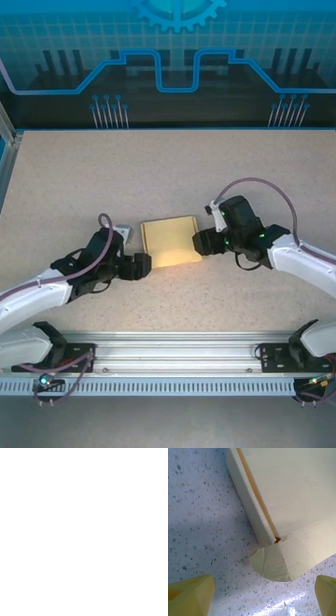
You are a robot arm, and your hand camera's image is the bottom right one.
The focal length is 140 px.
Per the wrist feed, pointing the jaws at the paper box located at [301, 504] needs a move up.
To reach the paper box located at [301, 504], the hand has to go right.
